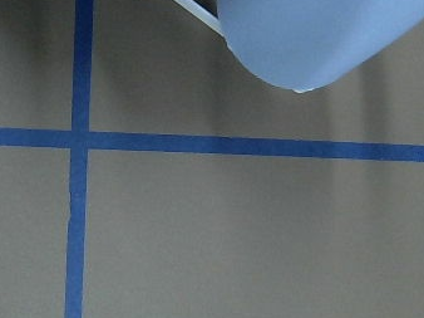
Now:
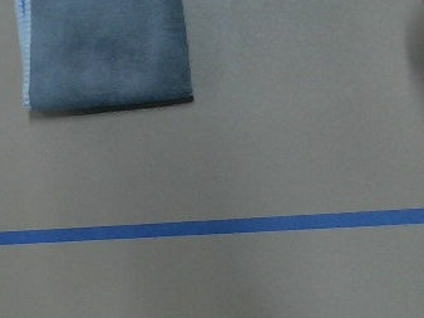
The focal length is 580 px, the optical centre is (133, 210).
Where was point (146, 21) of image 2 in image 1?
out of view
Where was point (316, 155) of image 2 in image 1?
out of view
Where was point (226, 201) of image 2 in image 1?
out of view
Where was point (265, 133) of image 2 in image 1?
out of view
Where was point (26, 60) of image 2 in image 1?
out of view
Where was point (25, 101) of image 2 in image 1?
out of view
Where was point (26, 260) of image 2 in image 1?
out of view
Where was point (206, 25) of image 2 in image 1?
out of view
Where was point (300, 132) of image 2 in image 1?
out of view
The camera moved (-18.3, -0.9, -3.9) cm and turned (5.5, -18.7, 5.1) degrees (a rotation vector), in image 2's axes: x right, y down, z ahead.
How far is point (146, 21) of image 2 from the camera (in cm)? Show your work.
Match in image 1: out of view, so can't triangulate
Estimated depth ~ 41.4 cm
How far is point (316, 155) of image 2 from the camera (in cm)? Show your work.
Match in image 1: out of view, so can't triangulate
Estimated depth ~ 39.4 cm
